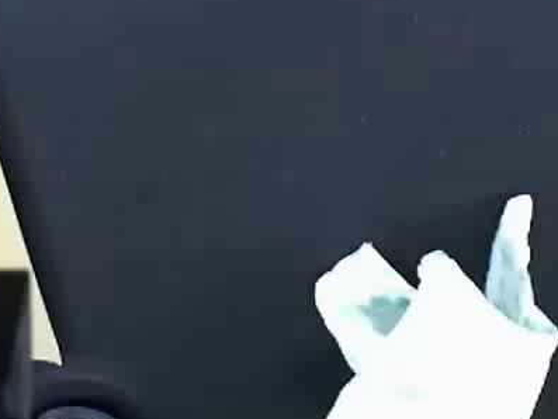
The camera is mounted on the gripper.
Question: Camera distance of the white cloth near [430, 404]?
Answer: The depth is 58.5 centimetres.

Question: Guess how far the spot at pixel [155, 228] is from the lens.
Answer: 68.8 centimetres from the camera.

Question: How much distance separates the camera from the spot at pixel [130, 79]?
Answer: 62.2 centimetres from the camera.

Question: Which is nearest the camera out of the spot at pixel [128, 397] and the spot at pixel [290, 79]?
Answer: Closer: the spot at pixel [290, 79]

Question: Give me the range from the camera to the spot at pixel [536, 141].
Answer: Roughly 66.2 centimetres.

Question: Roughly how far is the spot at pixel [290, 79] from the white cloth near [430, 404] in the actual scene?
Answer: My estimate is 20.4 centimetres.

